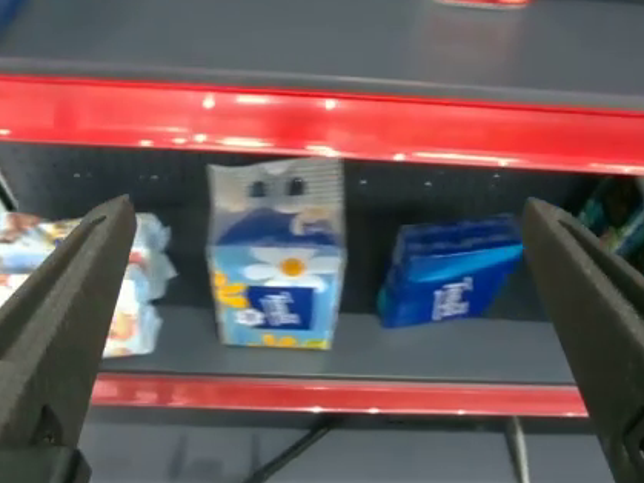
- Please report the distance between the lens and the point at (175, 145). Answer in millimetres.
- 309 mm
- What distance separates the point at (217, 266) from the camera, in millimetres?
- 519 mm
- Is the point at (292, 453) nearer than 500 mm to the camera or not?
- no
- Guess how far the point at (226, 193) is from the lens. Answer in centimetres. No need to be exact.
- 51 cm
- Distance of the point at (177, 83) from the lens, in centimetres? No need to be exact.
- 31 cm
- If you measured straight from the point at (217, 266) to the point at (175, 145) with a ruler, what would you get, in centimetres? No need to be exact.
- 23 cm
